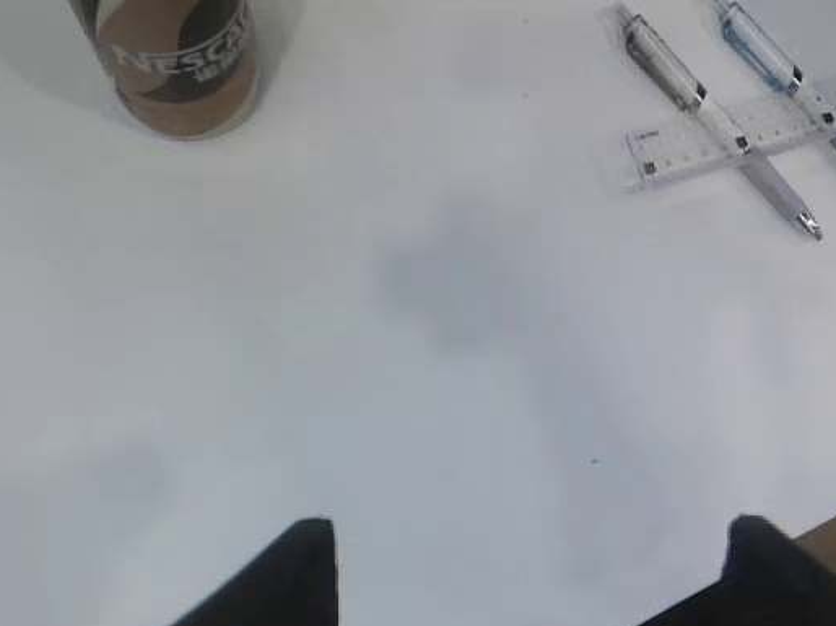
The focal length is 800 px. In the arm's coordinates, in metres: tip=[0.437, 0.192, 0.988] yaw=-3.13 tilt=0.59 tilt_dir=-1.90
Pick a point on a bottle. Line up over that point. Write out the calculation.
Bottle: at (174, 65)
Where the gripper would land: (407, 537)
Offset right in the picture ≈ -0.090 m
Offset up in the picture ≈ 0.161 m
Picture right, in the arm's axes = (cos(yaw), sin(yaw)) = (cos(-3.13), sin(-3.13)) = (-1.000, -0.012)
Picture up, in the arm's axes = (-sin(yaw), cos(yaw)) = (0.012, -1.000)
Move = offset right × picture right + offset up × picture up = -0.090 × (-1.000, -0.012) + 0.161 × (0.012, -1.000) = (0.092, -0.160) m
New position = tip + move = (0.437, 0.192) + (0.092, -0.160) = (0.529, 0.032) m
Length of the move = √(0.092² + (-0.160)²) = 0.185 m
Lined up to begin with (within 0.02 m)? 0.185 ≥ 0.02, so no
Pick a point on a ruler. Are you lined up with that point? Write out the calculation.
Ruler: at (776, 129)
Where the gripper would land: (407, 537)
Offset right in the picture ≈ 0.172 m
Offset up in the picture ≈ 0.196 m
Picture right, in the arm's axes = (cos(yaw), sin(yaw)) = (cos(-3.13), sin(-3.13)) = (-1.000, -0.012)
Picture up, in the arm's axes = (-sin(yaw), cos(yaw)) = (0.012, -1.000)
Move = offset right × picture right + offset up × picture up = 0.172 × (-1.000, -0.012) + 0.196 × (0.012, -1.000) = (-0.170, -0.198) m
New position = tip + move = (0.437, 0.192) + (-0.170, -0.198) = (0.267, -0.006) m
Length of the move = √((-0.170)² + (-0.198)²) = 0.261 m
Lined up (within 0.02 m)? 0.261 ≥ 0.02, so no
